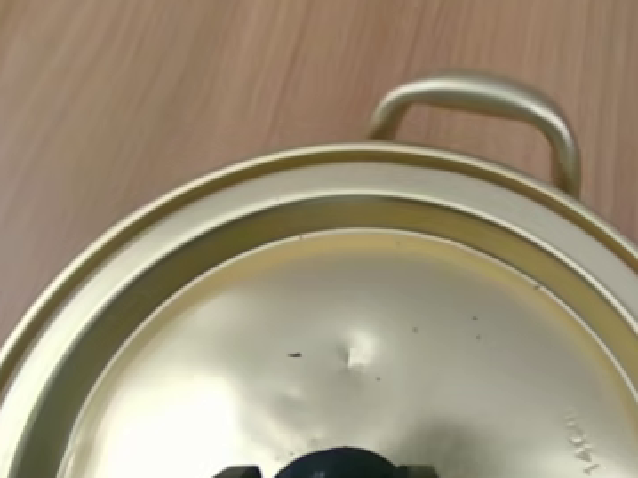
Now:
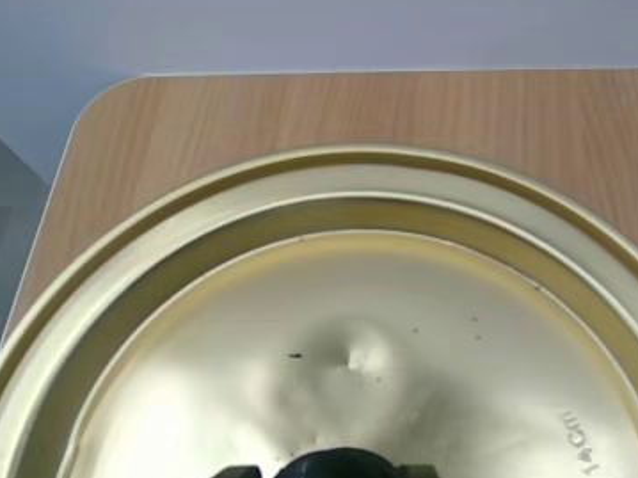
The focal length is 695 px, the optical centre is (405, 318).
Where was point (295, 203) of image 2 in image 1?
moved
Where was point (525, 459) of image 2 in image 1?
moved
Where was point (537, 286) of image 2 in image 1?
moved
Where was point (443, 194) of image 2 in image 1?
moved
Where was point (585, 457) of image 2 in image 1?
moved
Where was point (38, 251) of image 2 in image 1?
out of view
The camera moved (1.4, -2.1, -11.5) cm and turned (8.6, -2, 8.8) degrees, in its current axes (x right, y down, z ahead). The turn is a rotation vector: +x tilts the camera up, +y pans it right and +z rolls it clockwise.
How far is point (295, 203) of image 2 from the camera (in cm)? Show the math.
In image 1: it moved, so can't triangulate
Depth by eye ≈ 15.9 cm
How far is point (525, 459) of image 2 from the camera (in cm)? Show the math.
In image 1: it moved, so can't triangulate
Depth by eye ≈ 14.6 cm
